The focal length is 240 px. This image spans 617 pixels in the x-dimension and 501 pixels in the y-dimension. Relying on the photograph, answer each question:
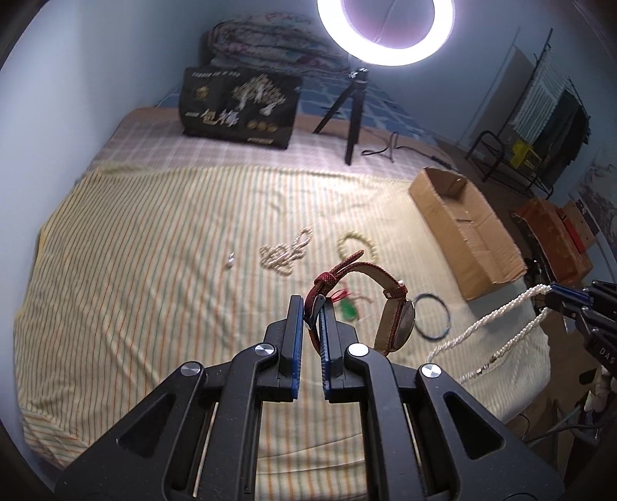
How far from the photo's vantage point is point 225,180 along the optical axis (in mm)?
349

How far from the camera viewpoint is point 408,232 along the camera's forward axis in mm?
375

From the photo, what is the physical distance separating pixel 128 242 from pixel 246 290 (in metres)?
0.172

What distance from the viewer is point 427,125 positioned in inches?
68.09

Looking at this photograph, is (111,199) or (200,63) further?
(200,63)

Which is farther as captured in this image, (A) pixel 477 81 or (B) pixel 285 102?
(A) pixel 477 81

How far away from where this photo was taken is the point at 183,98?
352 millimetres

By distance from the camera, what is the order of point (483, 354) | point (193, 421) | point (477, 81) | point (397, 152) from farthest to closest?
point (477, 81) > point (397, 152) > point (483, 354) > point (193, 421)

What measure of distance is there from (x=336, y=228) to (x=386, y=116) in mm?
714

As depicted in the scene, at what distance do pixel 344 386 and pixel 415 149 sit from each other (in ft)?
2.302

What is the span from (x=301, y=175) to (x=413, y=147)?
43.6 cm

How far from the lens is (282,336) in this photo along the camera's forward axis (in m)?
0.089

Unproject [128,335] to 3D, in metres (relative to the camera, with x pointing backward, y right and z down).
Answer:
(-0.184, -0.190, 0.097)

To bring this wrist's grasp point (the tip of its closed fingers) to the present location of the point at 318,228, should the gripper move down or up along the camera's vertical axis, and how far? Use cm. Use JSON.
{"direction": "up", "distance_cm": 5.5}

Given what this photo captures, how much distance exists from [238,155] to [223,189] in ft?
0.323

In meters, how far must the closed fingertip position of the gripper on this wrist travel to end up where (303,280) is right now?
0.150

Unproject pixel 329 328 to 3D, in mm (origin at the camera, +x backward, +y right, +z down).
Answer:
(-94, 9, 35)

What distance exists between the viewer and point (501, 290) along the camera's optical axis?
35.2cm

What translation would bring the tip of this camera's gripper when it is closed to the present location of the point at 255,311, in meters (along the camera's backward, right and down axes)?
(-0.113, -0.057, 0.038)

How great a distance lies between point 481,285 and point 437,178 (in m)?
0.254

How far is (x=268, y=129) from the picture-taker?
1.326 feet

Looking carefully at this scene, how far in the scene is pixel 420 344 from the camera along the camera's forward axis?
0.853 feet

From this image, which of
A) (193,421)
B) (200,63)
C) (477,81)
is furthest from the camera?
(477,81)

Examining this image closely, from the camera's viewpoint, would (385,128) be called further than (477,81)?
No

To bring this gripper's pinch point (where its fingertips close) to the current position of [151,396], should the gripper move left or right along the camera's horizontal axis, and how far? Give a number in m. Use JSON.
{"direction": "left", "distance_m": 0.047}

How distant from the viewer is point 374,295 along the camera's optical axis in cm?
28.9

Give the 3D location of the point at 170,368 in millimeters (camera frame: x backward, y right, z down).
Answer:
(-182, -137, 124)
